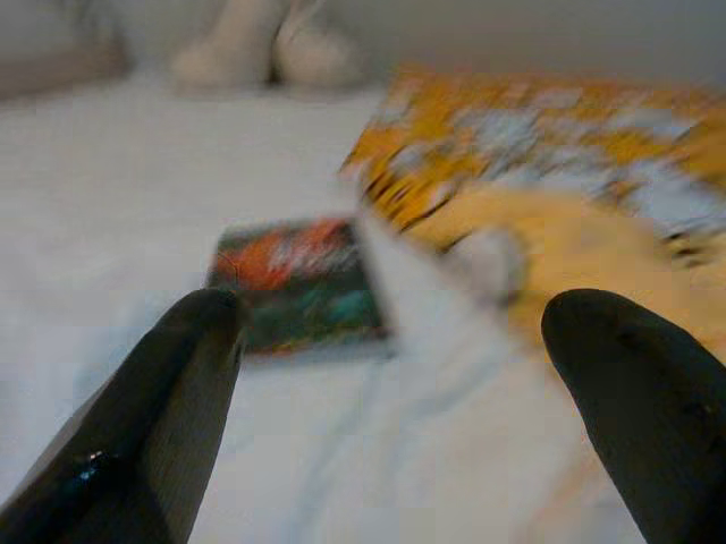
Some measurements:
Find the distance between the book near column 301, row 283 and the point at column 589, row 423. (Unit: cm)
31.3 cm
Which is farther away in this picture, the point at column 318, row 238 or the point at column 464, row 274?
the point at column 318, row 238
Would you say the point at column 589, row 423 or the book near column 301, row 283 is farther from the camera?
the book near column 301, row 283
